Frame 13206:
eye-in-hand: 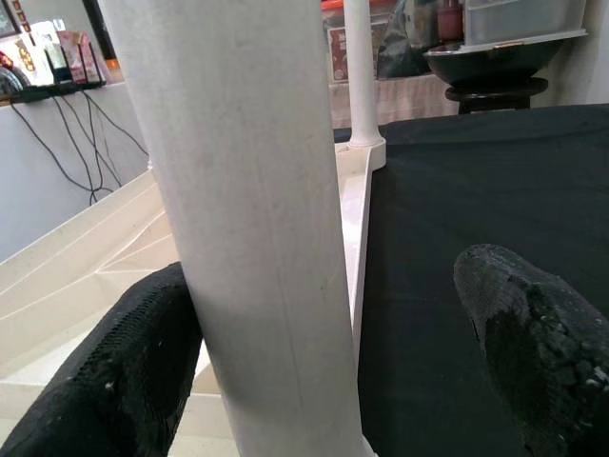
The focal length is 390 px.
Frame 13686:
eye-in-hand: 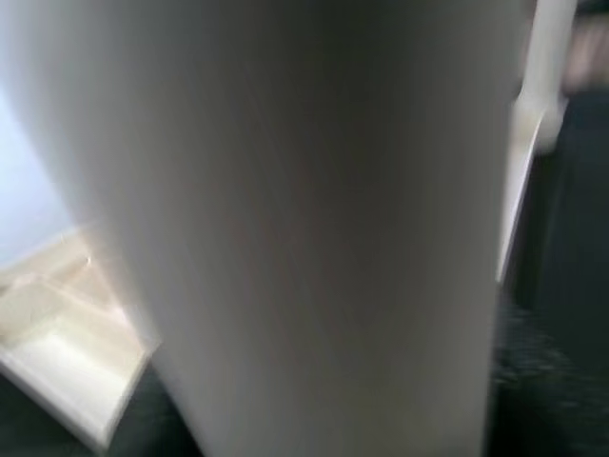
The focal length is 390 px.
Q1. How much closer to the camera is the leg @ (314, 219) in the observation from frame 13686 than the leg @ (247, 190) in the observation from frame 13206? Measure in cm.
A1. 2.0

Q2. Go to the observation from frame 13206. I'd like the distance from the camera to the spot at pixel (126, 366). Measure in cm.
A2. 6.2

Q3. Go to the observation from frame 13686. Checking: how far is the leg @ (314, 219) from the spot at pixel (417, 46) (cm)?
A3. 2.3

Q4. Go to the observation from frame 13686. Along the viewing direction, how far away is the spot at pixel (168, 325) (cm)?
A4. 6.3

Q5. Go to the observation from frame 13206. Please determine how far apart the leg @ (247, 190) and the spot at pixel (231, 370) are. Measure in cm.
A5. 4.3

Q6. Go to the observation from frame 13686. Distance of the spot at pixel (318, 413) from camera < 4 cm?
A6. no

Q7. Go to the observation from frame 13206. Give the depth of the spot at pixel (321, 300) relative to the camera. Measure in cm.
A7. 7.9

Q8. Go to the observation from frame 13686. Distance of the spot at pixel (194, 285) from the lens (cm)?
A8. 5.6

